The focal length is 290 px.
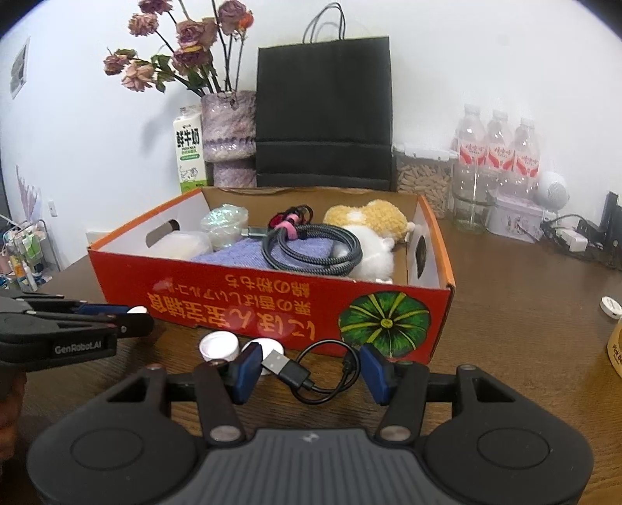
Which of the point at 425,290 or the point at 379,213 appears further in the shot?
the point at 379,213

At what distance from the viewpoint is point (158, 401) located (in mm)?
65

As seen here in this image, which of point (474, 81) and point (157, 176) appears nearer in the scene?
point (474, 81)

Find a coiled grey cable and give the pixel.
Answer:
(311, 249)

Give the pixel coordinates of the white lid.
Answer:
(137,309)

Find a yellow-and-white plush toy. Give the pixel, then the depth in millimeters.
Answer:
(369, 222), 310 millimeters

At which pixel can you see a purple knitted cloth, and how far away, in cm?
(248, 252), 26.6 cm

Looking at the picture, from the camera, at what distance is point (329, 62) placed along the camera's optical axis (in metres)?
0.397

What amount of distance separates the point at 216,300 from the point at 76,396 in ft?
0.492

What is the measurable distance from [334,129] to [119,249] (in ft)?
1.284

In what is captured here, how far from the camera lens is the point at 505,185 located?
0.440m

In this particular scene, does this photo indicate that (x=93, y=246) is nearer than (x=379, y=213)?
Yes

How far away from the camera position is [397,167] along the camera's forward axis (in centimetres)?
46.4

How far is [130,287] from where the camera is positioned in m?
0.233

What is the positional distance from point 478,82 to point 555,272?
39.9cm

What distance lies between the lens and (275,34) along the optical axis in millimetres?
468

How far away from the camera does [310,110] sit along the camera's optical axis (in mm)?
453

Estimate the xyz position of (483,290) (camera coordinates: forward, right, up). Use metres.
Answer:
(0.282, 0.192, -0.011)

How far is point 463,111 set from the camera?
45.3cm

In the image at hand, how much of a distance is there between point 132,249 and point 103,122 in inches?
34.03

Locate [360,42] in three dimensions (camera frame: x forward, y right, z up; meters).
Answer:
(0.359, 0.081, 0.400)

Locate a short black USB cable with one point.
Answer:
[311,372]
